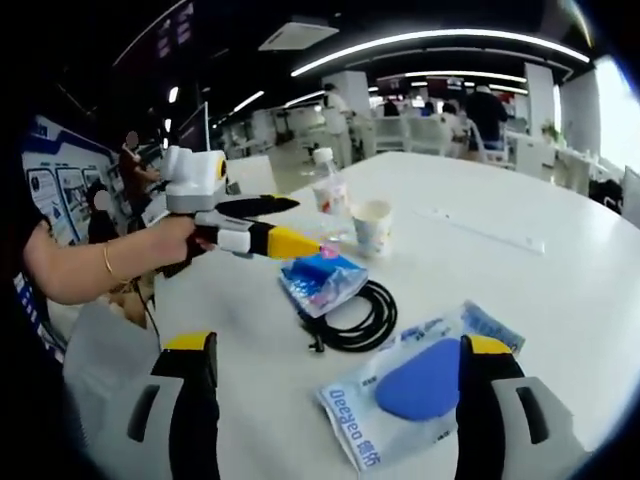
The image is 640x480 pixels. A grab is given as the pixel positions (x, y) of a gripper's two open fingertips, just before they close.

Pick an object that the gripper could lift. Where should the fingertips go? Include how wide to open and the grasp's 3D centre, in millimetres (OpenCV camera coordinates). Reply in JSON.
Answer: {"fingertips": [[346, 227], [398, 222]], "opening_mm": 88, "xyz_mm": [65, -30, 344]}

